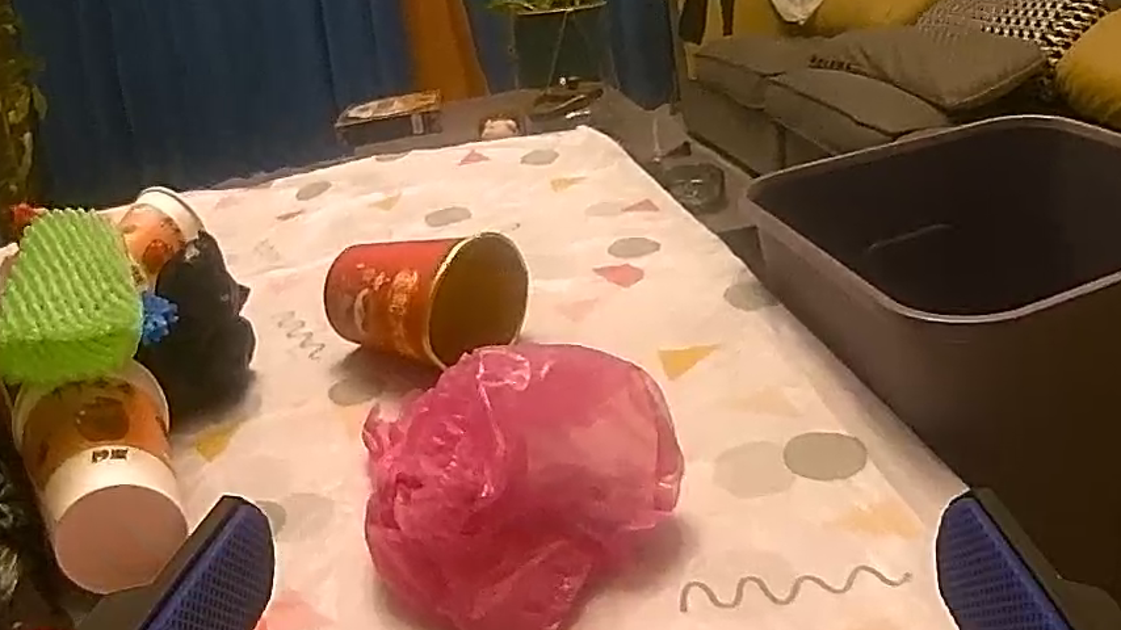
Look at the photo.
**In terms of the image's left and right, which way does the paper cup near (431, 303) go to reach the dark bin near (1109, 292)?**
right

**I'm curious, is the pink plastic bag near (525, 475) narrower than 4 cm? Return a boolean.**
false

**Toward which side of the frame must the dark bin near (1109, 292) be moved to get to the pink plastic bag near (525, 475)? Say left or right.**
left

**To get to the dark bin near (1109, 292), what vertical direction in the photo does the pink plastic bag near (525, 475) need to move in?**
up

